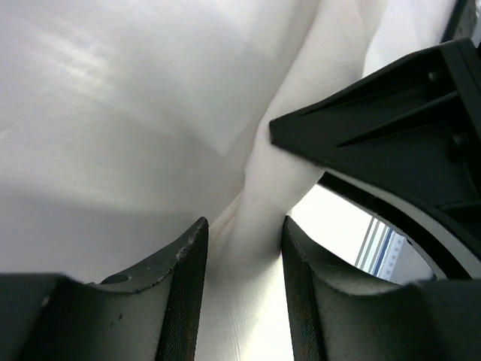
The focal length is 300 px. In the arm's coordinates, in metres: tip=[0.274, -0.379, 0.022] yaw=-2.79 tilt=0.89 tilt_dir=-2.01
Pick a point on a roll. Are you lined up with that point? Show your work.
Roll: at (278, 188)
Going straight down, the gripper lands at: (224, 210)
Error right in the image ≈ 0.018 m
Error up in the image ≈ 0.015 m
Image right, in the arm's axes = (cos(yaw), sin(yaw)) = (cos(-2.79), sin(-2.79)) = (-0.939, -0.344)
Image up, in the arm's axes = (-sin(yaw), cos(yaw)) = (0.344, -0.939)
Move = error right × image right + error up × image up = 0.018 × (-0.939, -0.344) + 0.015 × (0.344, -0.939) = (-0.012, -0.020) m
Target = tip + move = (0.274, -0.379) + (-0.012, -0.020) = (0.262, -0.399) m
Length of the move = √((-0.012)² + (-0.020)²) = 0.023 m
Lined up (within 0.02 m)? 0.023 ≥ 0.02, so no
